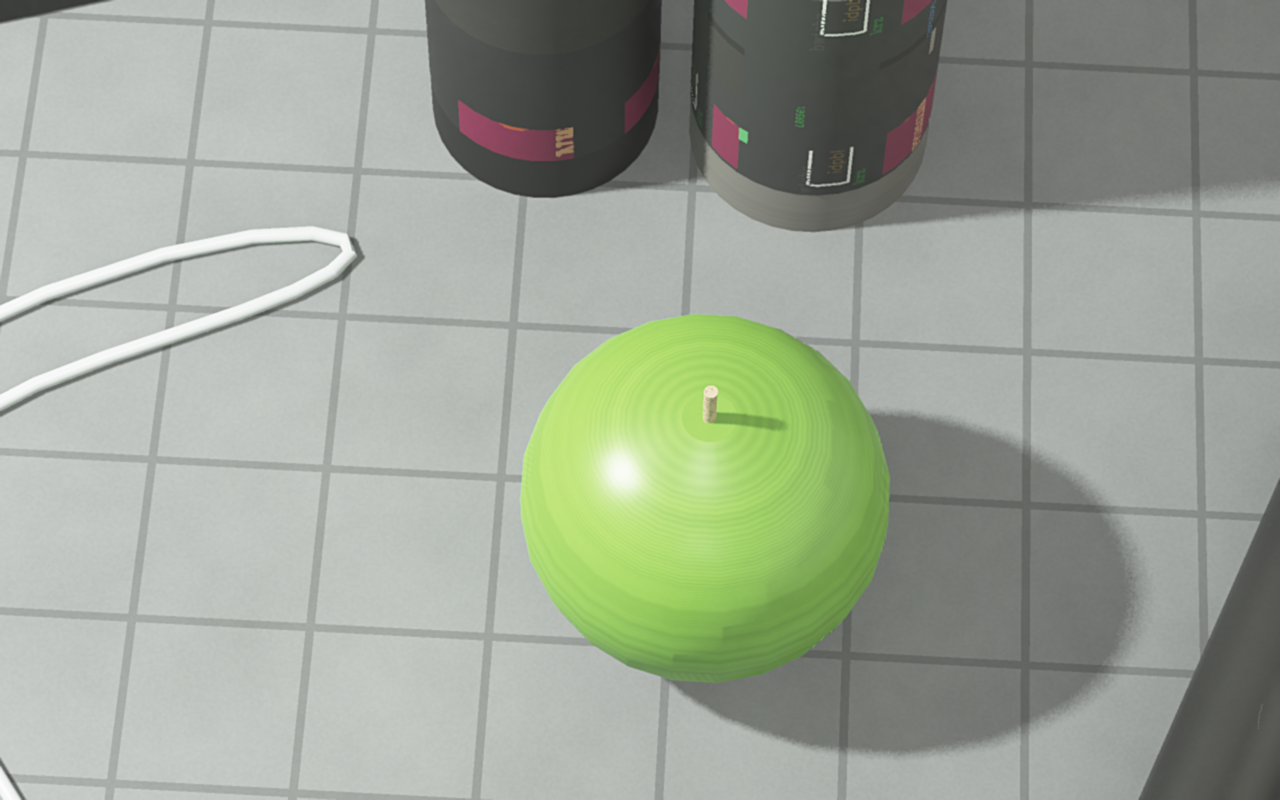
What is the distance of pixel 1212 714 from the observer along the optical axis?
0.73 m

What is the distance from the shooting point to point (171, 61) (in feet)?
2.71

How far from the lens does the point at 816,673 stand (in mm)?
761

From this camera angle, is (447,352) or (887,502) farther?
(447,352)

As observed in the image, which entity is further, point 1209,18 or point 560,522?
point 1209,18

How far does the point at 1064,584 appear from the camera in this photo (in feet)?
2.53

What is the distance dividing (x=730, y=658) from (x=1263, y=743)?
4.05 inches

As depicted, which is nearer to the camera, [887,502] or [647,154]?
[887,502]

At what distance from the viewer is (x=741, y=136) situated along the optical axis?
78.5 cm

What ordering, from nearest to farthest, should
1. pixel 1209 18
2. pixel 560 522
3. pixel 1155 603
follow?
pixel 560 522 → pixel 1155 603 → pixel 1209 18

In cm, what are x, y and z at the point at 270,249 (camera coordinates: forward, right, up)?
(80.5, -7.8, 3.2)

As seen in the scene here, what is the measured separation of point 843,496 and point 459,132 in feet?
0.45

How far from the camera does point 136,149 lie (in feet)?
2.68

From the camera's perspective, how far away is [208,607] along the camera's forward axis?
76.6 centimetres

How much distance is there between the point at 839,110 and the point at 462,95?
0.261ft

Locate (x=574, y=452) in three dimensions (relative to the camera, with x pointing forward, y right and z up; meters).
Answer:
(0.719, -0.012, -0.010)

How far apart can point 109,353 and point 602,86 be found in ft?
0.38

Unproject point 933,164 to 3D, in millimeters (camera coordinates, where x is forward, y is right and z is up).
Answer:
(817, 63, 50)

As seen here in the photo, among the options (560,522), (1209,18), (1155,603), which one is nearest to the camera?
(560,522)

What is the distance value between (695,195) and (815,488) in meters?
0.12

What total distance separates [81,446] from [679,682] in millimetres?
133

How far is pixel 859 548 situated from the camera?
0.72 metres

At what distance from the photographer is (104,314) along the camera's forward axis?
2.617ft
